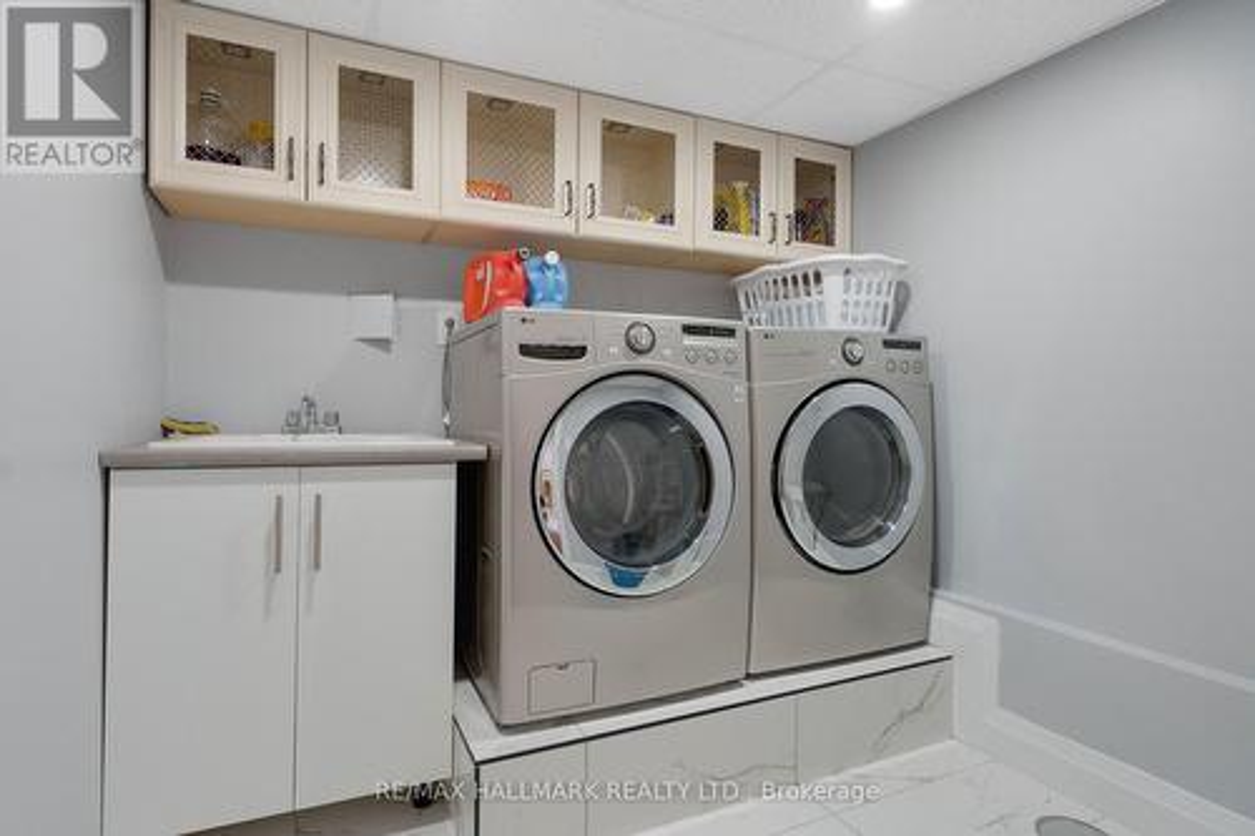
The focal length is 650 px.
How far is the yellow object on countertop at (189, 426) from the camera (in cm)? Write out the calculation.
Edge pixels: (159, 427), (218, 427)
Real size: about 17.2 cm
Apparent size = 218 - 159 = 59 px
Distance = focal length * real size / apparent size = 650 * 17.2 / 59 = 189.5 cm
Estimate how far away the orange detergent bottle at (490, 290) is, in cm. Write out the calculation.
Edge pixels: (484, 251), (484, 317)
Real size: about 20.7 cm
Apparent size = 317 - 251 = 66 px
Distance = focal length * real size / apparent size = 650 * 20.7 / 66 = 203.9 cm
